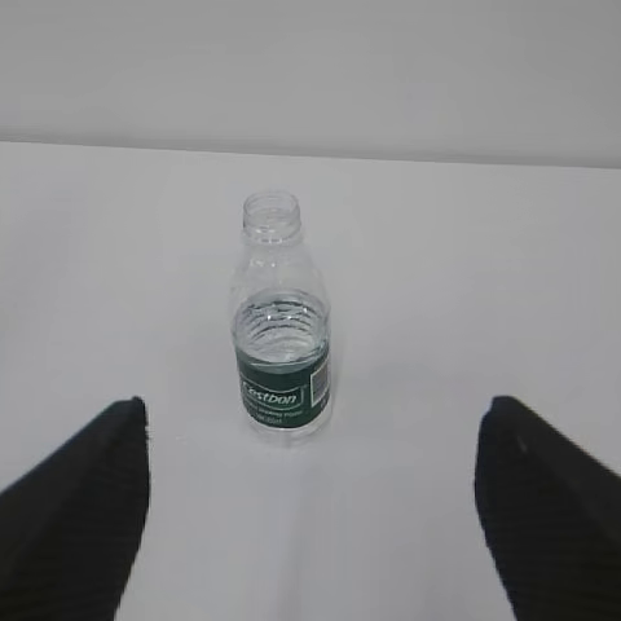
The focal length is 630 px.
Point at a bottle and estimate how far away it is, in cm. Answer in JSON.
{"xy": [281, 321], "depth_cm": 35.1}
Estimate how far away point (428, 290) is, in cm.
52.1
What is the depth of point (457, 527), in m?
0.369
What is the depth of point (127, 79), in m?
0.669
